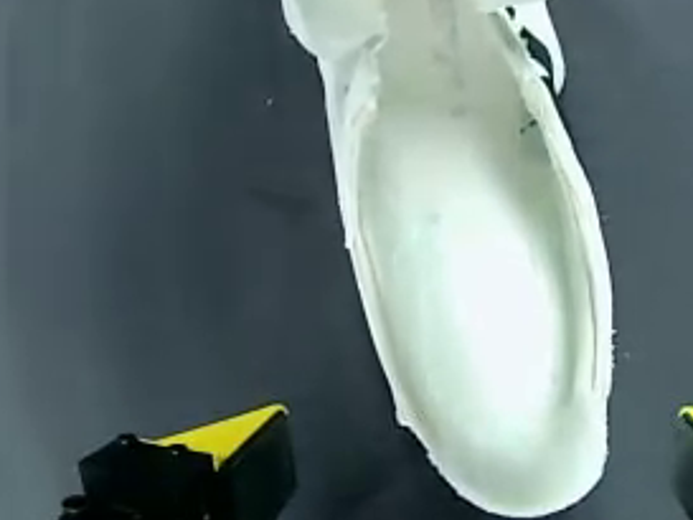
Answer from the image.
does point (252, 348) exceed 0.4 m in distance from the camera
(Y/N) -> N
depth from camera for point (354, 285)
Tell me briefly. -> 0.251 m, roughly.
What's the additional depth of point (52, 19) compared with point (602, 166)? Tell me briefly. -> 0.072 m behind.
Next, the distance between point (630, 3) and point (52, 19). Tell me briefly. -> ~0.366 m
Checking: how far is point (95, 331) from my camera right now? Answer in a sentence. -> It's 0.280 m away.
